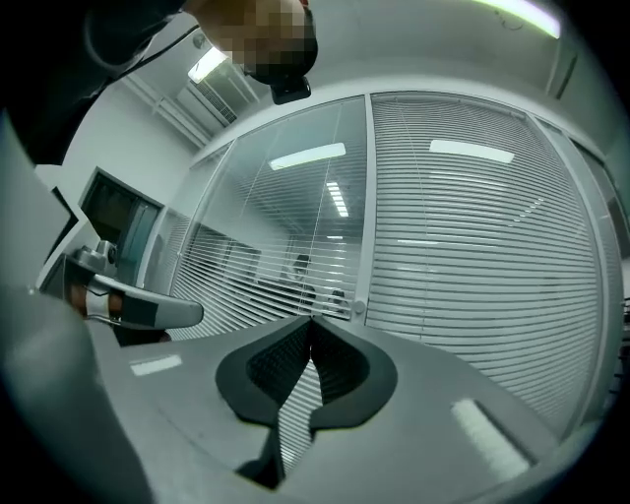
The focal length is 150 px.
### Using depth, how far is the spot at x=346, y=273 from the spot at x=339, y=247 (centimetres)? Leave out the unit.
8.3

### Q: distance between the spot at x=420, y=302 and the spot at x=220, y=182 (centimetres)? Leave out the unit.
129.2

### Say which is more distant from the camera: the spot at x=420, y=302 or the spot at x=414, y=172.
spot at x=414, y=172

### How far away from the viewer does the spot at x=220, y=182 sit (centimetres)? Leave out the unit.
92.0

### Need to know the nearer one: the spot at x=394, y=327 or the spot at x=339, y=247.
spot at x=394, y=327

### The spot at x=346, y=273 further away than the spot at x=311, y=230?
No.

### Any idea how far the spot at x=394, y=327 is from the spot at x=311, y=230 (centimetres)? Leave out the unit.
38.1

